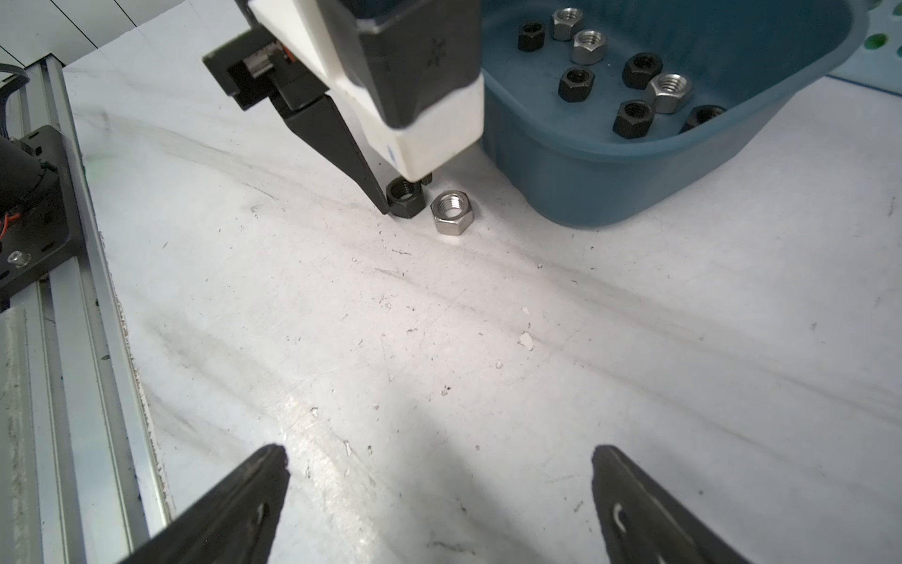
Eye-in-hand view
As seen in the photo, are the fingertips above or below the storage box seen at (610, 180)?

The fingertips appear below the storage box seen at (610, 180) in the photo.

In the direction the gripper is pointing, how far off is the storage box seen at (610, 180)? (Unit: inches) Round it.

That'd be 3in.

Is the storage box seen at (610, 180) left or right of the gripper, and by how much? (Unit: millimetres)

It comes to 76mm right.

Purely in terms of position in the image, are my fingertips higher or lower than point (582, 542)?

The fingertips are higher in the image.

